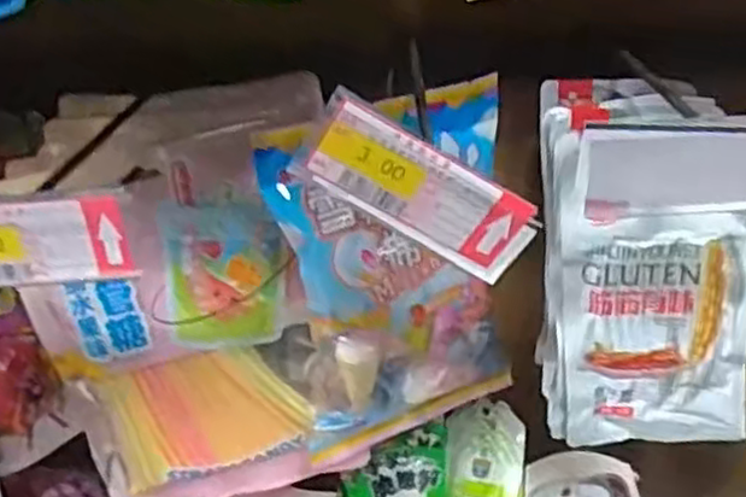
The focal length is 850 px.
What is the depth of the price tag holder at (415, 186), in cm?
36.9
